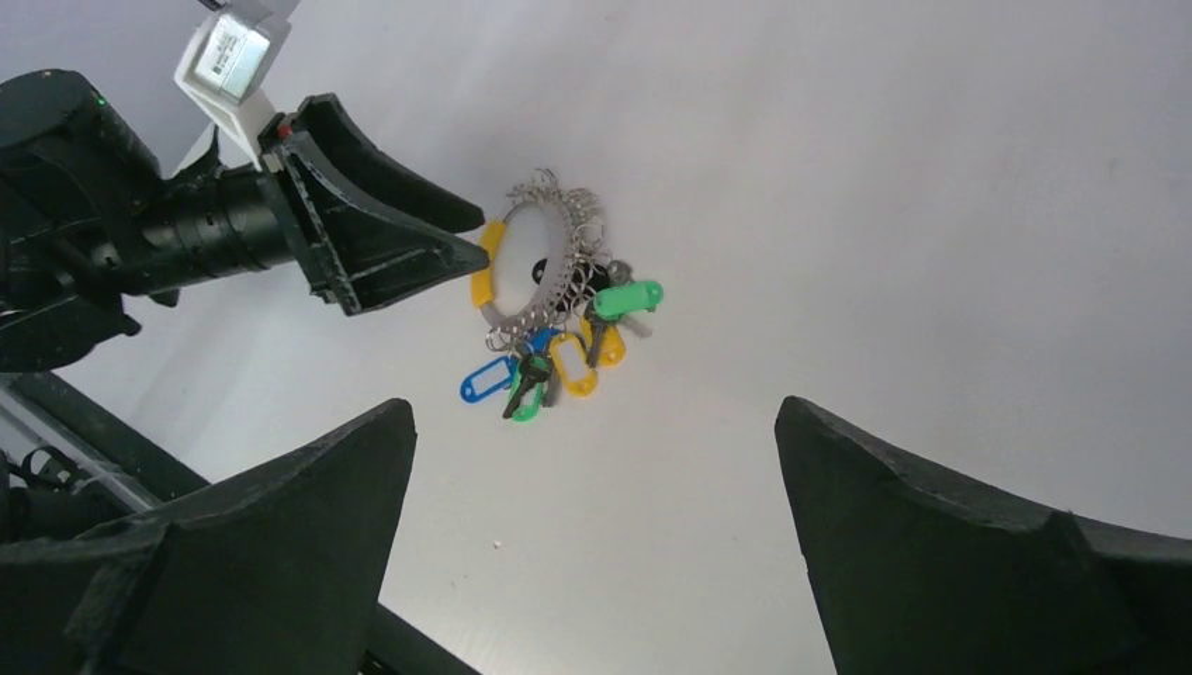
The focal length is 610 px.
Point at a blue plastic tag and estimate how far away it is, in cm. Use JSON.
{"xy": [489, 378], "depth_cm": 44.5}
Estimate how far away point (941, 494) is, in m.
0.086
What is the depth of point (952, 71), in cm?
42.7
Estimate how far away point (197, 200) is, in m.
0.309
